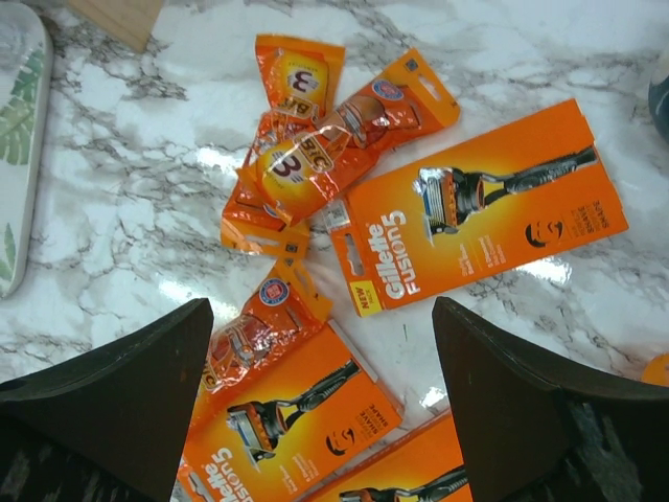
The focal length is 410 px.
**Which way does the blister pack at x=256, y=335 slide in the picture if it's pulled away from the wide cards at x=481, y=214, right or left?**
Left.

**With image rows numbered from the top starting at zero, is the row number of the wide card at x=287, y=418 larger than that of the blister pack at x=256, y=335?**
Yes.

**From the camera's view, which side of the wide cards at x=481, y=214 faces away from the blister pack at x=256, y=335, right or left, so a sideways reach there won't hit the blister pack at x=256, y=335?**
Right.

